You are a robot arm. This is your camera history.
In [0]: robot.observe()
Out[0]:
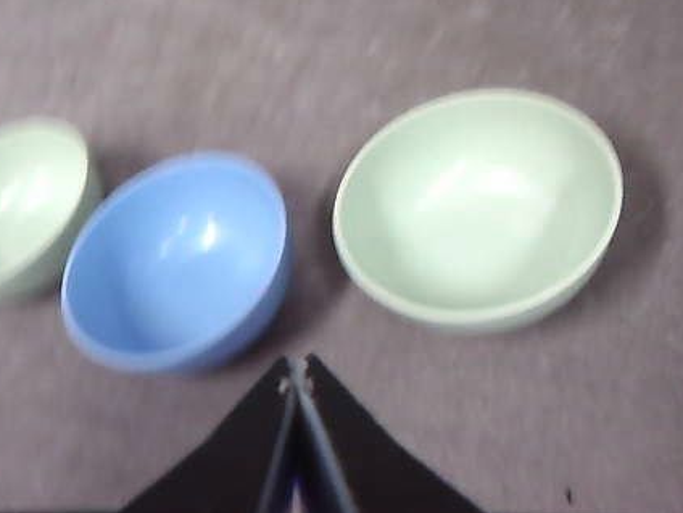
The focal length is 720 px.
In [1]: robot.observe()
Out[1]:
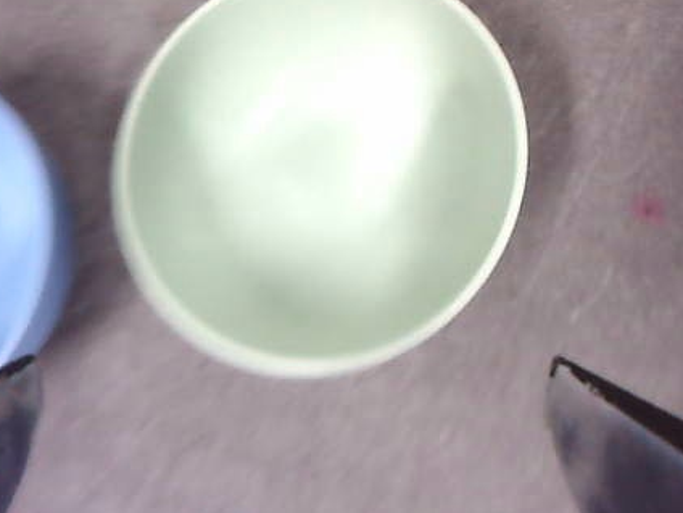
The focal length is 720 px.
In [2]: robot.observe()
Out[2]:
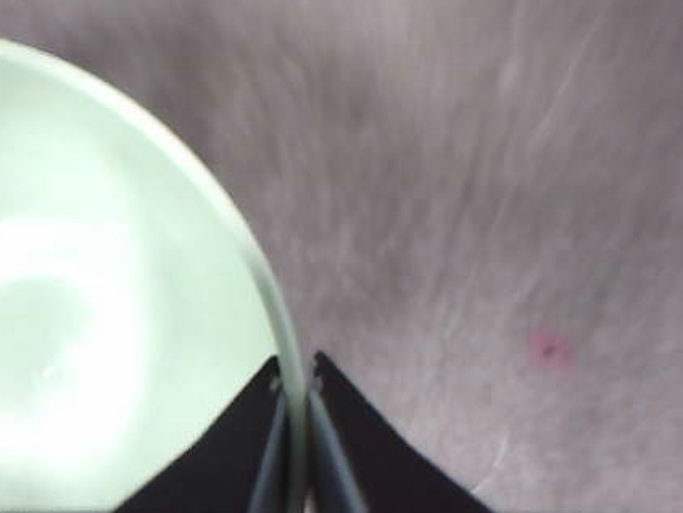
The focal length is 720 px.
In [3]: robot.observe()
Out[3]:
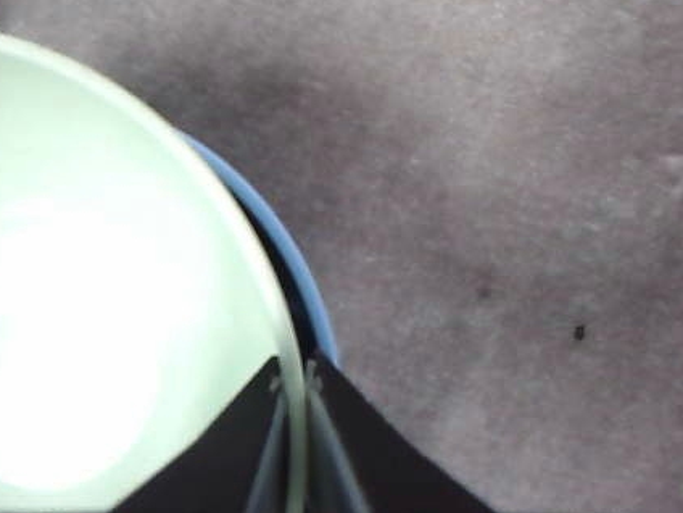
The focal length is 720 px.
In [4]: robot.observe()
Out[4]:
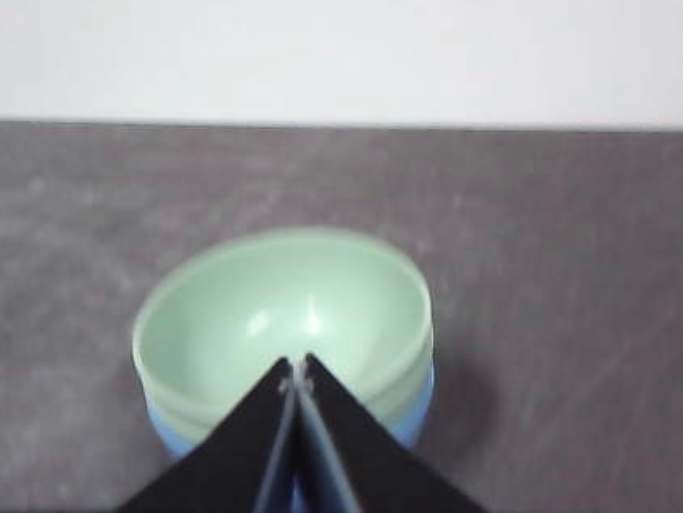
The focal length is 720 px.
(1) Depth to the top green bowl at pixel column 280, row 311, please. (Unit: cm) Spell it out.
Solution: Thirty-nine centimetres.
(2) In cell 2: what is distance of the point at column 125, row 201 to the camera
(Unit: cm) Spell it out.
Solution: Fifteen centimetres.
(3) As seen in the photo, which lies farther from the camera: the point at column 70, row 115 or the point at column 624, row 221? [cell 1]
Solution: The point at column 70, row 115.
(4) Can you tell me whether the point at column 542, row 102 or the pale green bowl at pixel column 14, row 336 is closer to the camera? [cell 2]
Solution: The pale green bowl at pixel column 14, row 336.
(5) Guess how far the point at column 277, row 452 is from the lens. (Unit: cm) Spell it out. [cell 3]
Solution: Eleven centimetres.
